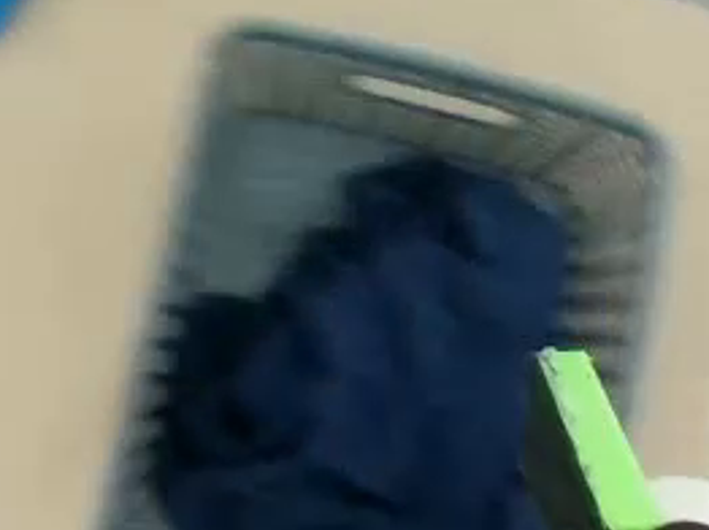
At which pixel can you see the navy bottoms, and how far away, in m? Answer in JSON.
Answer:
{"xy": [366, 377], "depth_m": 0.421}

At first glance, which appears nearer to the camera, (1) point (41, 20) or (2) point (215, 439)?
(2) point (215, 439)

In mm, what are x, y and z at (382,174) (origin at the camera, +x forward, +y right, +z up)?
(537, 16, 49)

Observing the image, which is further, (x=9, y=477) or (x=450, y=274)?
(x=9, y=477)

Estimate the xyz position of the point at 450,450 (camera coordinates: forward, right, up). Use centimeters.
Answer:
(42.1, 4.2, -8.0)

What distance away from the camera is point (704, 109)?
58.5cm

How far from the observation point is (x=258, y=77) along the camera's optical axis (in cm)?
48.3

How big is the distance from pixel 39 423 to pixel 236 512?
0.14 m

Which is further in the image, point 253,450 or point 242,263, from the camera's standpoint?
point 242,263

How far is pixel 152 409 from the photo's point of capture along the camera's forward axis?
447 mm

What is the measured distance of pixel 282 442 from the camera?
423mm

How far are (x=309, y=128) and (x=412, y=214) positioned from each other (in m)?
0.10

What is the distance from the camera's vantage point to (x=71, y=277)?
53.3 cm

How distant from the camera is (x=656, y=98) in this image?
1.908 ft

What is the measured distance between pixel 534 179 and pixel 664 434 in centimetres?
17.0

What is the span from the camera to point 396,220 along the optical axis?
19.08 inches

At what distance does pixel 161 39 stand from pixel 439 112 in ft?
0.57

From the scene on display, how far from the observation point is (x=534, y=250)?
0.46m
